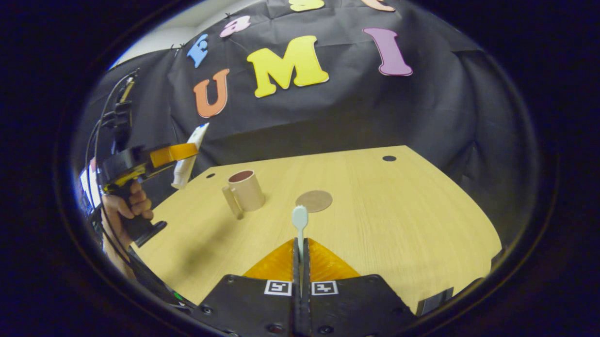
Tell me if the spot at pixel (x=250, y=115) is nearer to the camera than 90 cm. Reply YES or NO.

YES

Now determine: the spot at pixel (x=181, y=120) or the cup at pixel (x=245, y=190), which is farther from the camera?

spot at pixel (x=181, y=120)

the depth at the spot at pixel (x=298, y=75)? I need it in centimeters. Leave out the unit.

56.3

